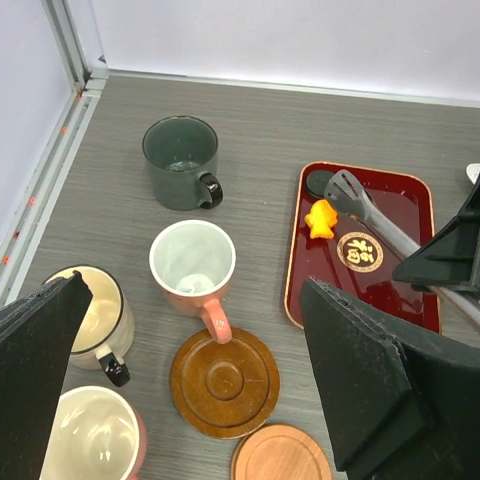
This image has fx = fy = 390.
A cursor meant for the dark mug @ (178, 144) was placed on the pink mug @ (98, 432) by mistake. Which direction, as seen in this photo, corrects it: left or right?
right
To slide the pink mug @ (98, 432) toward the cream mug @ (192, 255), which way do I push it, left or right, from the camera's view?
right
